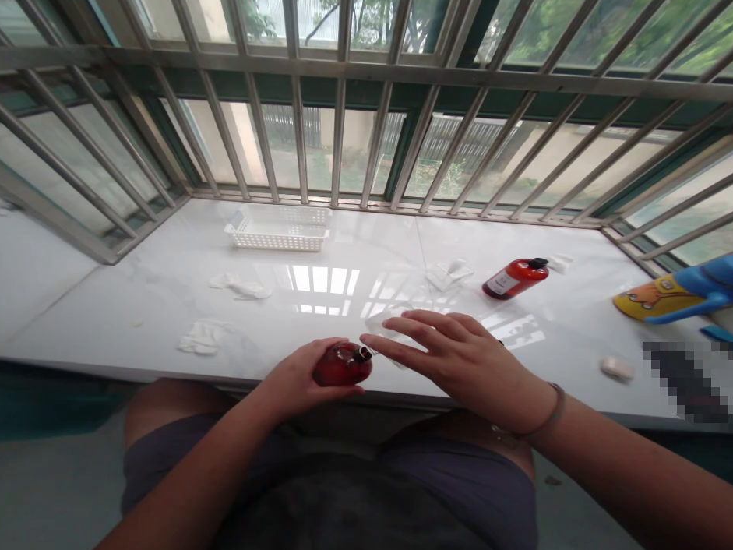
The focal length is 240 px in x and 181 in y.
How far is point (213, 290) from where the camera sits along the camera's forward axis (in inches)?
20.14

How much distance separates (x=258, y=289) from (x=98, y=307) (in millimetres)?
356

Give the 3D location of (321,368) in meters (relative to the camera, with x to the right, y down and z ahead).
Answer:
(-0.064, 0.173, 0.336)

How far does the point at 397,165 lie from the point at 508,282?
0.535 meters

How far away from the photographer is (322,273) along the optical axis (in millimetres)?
1219

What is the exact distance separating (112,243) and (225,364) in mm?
537

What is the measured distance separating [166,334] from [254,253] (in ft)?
1.055

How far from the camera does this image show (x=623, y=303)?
639 millimetres

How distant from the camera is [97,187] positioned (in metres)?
1.127

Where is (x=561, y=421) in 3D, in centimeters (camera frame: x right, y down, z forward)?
(16.1, 16.2, 22.6)

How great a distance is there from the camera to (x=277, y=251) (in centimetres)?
63.6

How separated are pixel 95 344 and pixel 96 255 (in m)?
0.269

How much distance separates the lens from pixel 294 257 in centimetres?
67.7

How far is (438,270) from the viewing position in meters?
0.656

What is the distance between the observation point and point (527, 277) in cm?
53.2

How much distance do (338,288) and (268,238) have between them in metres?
0.801

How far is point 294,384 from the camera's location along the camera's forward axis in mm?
310

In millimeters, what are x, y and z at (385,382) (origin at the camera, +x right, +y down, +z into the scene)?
(34, 272, 475)
